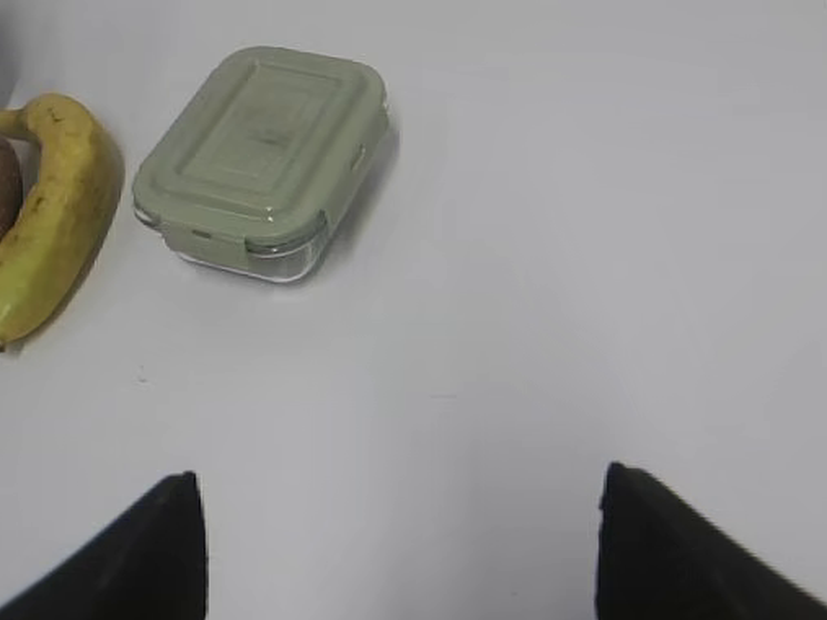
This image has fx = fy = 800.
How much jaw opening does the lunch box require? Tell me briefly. Looks like 10.5 centimetres.
